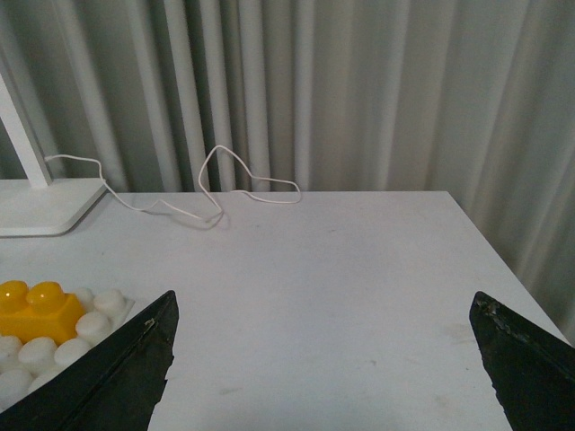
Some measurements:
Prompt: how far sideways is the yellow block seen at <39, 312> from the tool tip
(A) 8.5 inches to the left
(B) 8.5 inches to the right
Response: A

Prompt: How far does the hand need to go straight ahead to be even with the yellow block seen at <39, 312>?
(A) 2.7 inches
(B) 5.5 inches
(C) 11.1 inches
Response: B

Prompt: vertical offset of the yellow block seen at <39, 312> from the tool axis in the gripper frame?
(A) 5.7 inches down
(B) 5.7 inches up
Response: A

